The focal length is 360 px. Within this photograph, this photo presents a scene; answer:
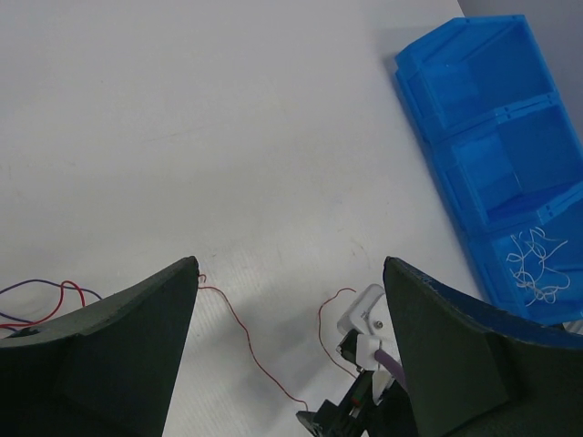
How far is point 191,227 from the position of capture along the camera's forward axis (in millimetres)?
380

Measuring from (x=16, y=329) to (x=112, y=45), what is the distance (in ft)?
0.970

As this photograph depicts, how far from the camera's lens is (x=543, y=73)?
0.588 metres

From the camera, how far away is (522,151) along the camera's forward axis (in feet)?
2.134

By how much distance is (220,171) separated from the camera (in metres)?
0.408

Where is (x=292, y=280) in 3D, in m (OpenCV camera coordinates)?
(-0.001, 0.067, 0.421)

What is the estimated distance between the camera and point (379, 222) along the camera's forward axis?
0.498 metres

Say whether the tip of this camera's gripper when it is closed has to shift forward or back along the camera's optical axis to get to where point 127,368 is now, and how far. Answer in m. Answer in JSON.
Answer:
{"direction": "back", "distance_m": 0.063}

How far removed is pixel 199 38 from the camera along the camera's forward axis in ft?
1.416

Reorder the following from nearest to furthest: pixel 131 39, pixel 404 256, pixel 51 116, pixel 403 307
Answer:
pixel 403 307 < pixel 51 116 < pixel 131 39 < pixel 404 256

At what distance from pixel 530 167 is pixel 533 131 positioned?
66 millimetres

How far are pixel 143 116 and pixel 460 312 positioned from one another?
0.383 meters

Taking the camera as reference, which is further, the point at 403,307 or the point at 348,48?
the point at 348,48

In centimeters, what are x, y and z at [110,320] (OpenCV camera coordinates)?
(-4.2, 2.2, 8.2)

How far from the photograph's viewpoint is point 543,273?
60.5 centimetres

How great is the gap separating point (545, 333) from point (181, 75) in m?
0.431

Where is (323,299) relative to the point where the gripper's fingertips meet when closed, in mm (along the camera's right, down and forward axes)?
(38, 74, 285)

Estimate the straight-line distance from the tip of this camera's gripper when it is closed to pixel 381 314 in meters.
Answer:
0.124

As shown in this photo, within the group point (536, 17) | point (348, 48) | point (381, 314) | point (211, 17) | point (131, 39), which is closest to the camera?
point (381, 314)

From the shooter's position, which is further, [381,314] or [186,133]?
[186,133]

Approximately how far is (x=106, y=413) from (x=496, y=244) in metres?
0.557

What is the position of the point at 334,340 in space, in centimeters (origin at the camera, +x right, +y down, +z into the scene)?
(4.9, 13.9, 42.9)

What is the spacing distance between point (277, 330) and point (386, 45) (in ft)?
1.595

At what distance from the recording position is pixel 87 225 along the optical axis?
336mm

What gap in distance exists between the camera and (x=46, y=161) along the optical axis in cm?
33.1

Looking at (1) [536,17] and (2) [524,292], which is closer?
(2) [524,292]

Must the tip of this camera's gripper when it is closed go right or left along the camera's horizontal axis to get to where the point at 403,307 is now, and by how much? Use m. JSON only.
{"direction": "right", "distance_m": 0.040}
